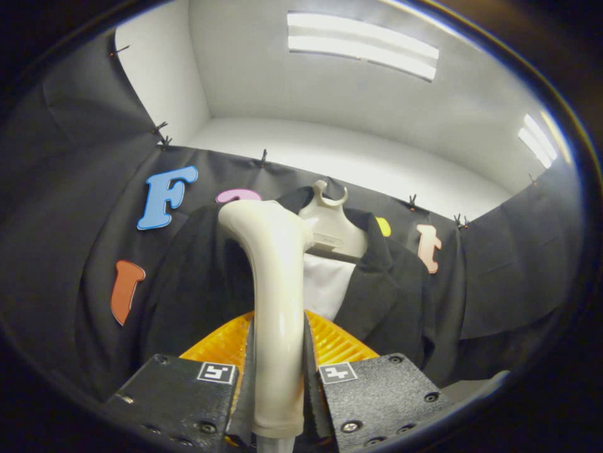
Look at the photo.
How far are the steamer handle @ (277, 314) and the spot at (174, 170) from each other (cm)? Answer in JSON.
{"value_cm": 98.8}
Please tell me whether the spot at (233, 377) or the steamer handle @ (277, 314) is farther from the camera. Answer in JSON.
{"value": "steamer handle @ (277, 314)"}
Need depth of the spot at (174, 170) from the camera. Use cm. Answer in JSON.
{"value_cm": 80.3}
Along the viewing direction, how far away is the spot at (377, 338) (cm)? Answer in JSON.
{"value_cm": 19.3}
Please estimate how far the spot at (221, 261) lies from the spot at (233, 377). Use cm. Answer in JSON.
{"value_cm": 16.7}
